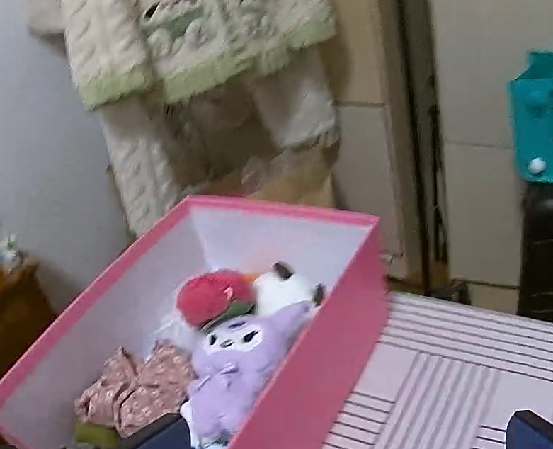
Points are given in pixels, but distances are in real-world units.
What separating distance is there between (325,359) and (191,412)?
0.111m

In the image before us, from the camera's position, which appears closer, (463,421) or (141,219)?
(463,421)

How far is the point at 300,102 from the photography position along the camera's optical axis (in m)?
1.234

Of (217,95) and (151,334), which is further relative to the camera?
(217,95)

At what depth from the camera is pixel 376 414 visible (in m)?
0.379

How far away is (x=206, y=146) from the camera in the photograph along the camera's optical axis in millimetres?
1535

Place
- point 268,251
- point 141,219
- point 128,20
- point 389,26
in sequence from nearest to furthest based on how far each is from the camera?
point 268,251
point 128,20
point 141,219
point 389,26

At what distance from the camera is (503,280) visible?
117.5cm

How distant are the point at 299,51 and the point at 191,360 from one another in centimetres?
93.3

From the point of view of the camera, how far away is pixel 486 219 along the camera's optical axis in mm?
1115

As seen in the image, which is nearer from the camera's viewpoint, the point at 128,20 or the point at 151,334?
the point at 151,334

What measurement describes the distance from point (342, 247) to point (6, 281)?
0.844 meters

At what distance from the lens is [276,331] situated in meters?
0.374

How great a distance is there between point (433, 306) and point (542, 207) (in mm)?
469

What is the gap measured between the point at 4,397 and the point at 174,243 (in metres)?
0.220

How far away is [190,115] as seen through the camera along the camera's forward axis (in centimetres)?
149.9

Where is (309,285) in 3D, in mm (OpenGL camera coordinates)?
(27, -50, -427)

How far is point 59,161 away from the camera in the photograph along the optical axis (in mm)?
1436

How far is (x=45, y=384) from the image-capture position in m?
0.374

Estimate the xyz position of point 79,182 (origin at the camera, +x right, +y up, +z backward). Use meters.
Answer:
(-0.589, 0.138, -1.501)

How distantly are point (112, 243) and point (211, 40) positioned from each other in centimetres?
89.8

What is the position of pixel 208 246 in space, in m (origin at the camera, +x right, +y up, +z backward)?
(-0.069, -0.022, -0.535)

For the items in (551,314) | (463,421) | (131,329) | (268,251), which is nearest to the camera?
(463,421)
